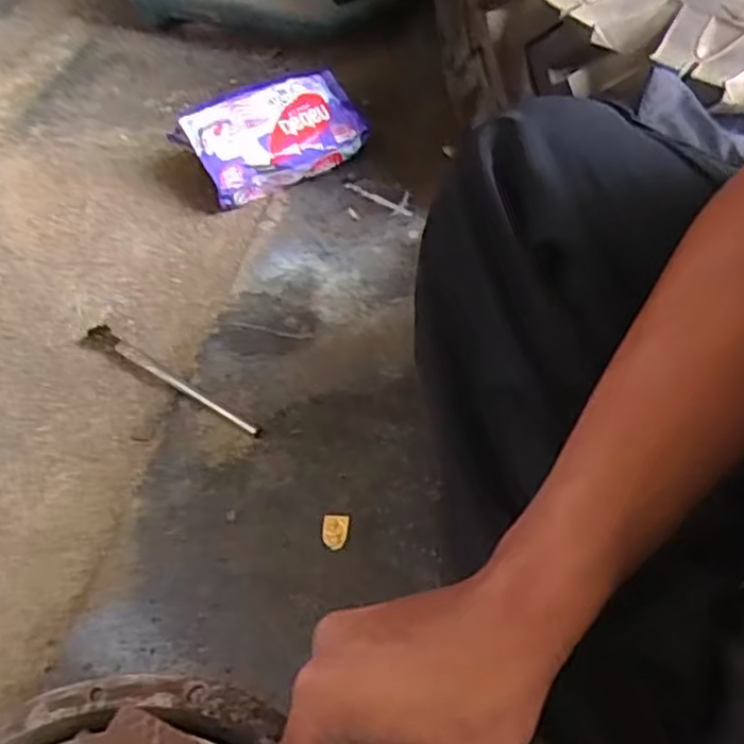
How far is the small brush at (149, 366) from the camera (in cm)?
56.3
